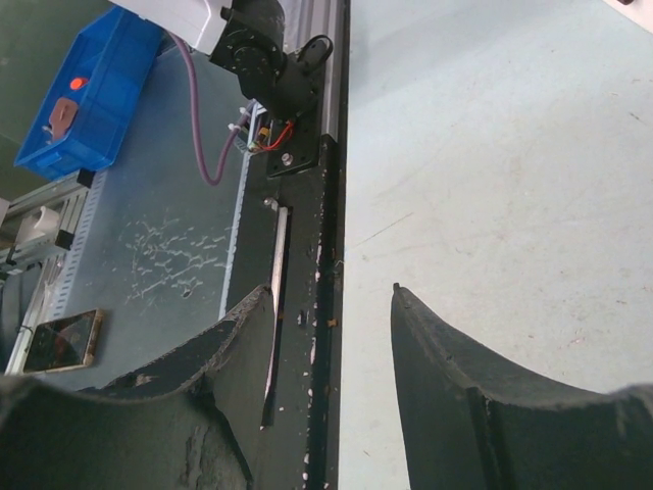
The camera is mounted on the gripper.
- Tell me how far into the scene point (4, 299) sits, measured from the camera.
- 881 mm
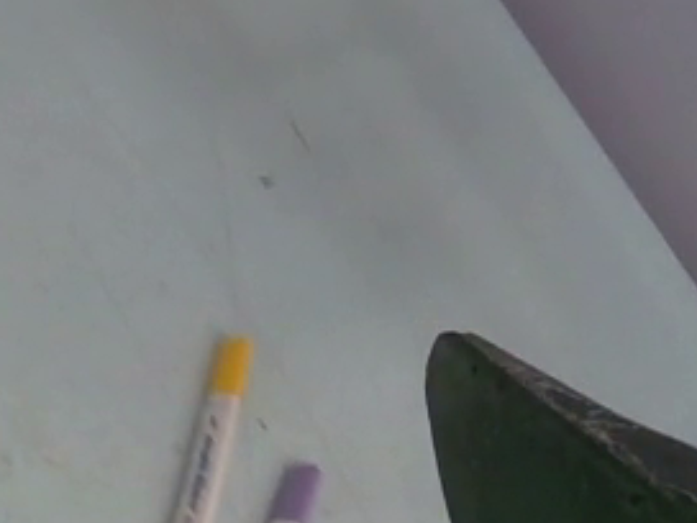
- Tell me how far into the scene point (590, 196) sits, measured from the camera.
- 774 mm
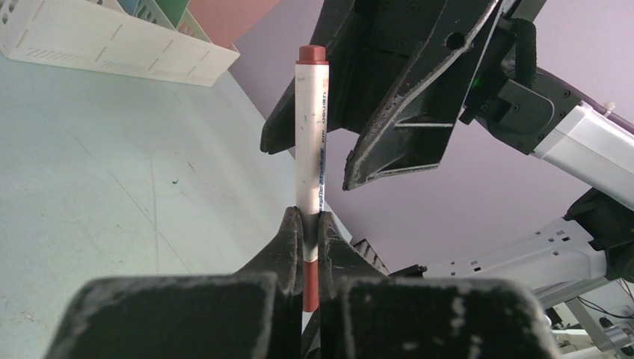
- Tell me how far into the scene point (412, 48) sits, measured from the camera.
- 174 mm
